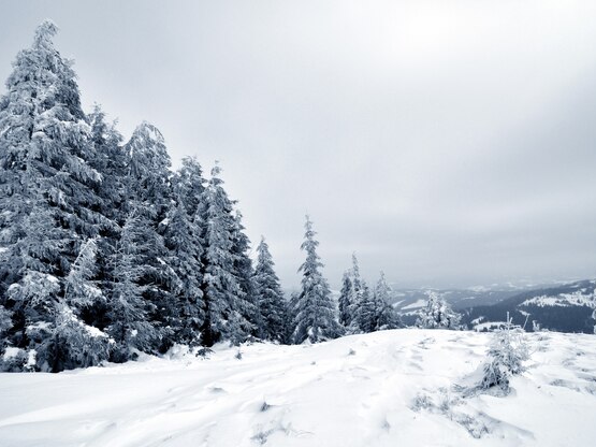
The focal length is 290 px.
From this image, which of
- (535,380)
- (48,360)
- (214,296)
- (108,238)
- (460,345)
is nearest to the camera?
(535,380)

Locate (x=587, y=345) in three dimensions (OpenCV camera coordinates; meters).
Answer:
(6.21, 2.62, 6.38)

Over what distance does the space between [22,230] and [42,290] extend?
2.15 m

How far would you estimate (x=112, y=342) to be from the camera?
402 inches

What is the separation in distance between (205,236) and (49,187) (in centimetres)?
905

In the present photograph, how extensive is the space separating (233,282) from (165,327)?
15.8ft

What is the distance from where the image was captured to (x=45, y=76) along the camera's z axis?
10.7m

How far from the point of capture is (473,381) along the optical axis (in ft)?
15.7

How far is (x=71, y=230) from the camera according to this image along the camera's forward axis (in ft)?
35.1

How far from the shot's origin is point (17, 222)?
30.8ft

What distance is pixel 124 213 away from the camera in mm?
14510

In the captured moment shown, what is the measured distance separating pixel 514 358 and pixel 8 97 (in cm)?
1626

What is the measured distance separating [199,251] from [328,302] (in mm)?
13900

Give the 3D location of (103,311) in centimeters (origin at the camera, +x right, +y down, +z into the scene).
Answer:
(-844, 381, 1263)

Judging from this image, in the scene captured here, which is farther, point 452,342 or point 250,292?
point 250,292

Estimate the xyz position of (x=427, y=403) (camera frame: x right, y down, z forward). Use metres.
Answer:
(1.80, 2.50, 4.10)

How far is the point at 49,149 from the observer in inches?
400

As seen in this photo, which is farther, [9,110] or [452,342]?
[9,110]

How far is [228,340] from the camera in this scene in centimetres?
1707

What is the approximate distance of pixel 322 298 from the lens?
2675cm

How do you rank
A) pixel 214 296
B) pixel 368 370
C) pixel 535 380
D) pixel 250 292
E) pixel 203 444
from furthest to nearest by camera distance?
pixel 250 292 → pixel 214 296 → pixel 368 370 → pixel 535 380 → pixel 203 444

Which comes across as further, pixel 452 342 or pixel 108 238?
pixel 108 238

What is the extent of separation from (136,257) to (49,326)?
4.24 metres
